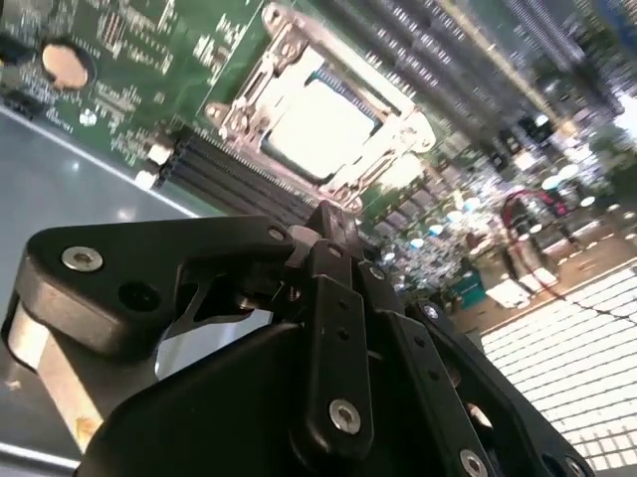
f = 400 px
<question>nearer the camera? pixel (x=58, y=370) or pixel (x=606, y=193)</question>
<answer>Pixel (x=58, y=370).</answer>
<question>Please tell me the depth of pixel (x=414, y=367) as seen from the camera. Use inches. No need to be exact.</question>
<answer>Approx. 3 inches.</answer>
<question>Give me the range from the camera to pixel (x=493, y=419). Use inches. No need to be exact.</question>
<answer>Approx. 3 inches.</answer>
